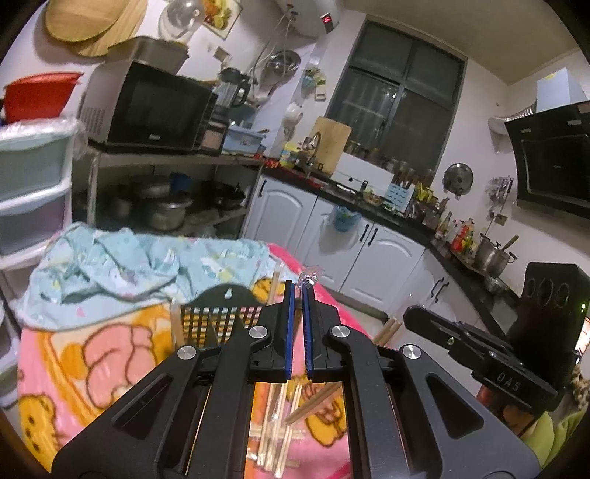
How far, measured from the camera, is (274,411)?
279 mm

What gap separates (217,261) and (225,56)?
129.1 centimetres

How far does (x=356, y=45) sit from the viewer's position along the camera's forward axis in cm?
159.1

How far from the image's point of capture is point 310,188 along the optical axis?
1.46 meters

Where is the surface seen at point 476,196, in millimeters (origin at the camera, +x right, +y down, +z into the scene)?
(1652, -350, 1559)

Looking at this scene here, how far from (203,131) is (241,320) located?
819 millimetres

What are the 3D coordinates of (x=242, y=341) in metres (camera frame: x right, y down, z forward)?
(-0.018, 0.037, 0.072)

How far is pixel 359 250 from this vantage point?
1.48m

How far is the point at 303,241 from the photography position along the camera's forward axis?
157.3cm

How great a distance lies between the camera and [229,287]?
310 millimetres

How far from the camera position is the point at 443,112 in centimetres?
157.9

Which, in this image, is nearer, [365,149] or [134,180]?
[134,180]

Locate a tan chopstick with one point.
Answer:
[313,402]

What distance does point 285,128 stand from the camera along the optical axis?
1.78 m

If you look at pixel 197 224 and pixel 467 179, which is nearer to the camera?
pixel 197 224

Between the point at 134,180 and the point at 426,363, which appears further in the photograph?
the point at 134,180

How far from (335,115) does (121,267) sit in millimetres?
2085

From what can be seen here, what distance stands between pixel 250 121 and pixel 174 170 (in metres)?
0.60

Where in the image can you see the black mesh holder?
(221,317)
